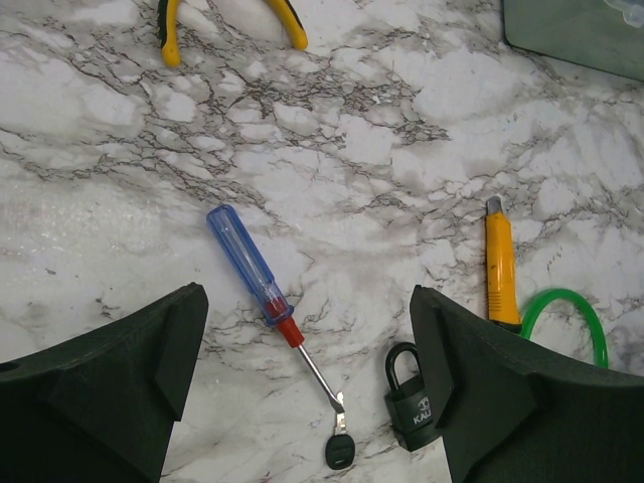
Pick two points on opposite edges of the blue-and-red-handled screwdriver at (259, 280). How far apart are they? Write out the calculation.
True span ≈ 18.9 cm
Opposite edges: (217, 208), (336, 412)
Span in pixels = √((336 − 217)² + (412 − 208)²) = 236 px
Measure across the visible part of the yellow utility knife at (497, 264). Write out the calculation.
True span ≈ 3.0 cm
Opposite edges: (487, 266), (515, 263)
Span in pixels = √((515 − 487)² + (266 − 263)²) = 28 px
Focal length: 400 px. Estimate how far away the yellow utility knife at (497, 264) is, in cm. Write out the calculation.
Depth = focal length × true span / span in pixels = 400 × 3.0 / 28 = 42.9 cm
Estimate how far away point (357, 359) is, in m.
0.35
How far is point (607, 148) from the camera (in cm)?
51.5
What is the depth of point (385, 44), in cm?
36.3
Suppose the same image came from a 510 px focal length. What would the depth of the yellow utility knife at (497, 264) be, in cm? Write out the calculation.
Depth = focal length × true span / span in pixels = 510 × 3.0 / 28 = 54.6 cm
